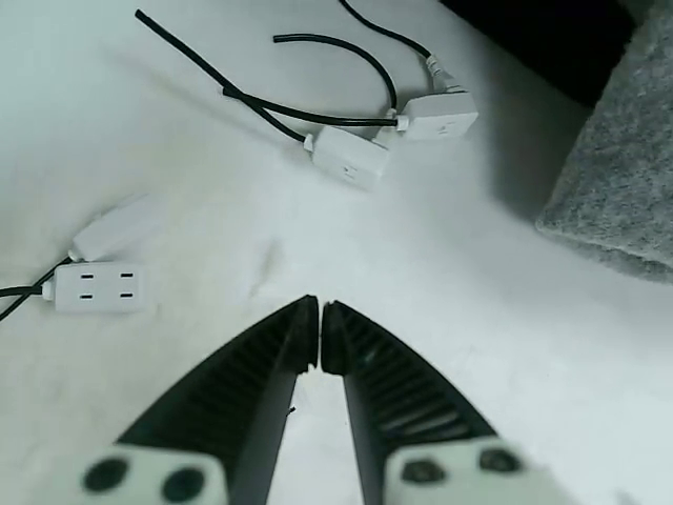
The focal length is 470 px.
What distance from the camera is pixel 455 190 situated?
340 millimetres

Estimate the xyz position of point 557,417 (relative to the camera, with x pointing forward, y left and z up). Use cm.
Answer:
(31.0, -13.9, -10.7)

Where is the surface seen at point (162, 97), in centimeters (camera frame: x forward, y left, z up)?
(33.0, 12.7, 10.8)

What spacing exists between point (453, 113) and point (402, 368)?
0.828 ft

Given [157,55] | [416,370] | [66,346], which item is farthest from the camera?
[157,55]

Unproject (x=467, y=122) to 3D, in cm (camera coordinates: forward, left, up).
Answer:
(32.8, -8.4, 9.0)

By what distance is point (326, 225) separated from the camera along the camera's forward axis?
0.322 metres

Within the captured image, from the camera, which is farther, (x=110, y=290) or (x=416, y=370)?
(x=110, y=290)

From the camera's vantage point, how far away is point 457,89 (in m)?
0.333

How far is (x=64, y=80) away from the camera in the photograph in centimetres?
32.5

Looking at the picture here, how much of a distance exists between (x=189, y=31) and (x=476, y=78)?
0.216m

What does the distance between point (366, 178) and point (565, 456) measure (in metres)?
0.220

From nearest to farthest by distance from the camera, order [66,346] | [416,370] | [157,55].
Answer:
[416,370] < [66,346] < [157,55]

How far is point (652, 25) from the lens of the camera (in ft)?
0.694

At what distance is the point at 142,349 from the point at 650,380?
1.096 ft

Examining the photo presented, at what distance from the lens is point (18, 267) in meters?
0.293

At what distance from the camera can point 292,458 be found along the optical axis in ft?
0.938

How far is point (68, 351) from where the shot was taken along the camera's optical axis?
11.24 inches

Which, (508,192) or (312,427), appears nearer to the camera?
(312,427)

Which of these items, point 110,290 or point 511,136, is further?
point 511,136

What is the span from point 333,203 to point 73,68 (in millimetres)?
203

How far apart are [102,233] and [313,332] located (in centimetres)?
22.0

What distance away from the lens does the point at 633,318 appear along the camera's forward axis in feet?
1.091
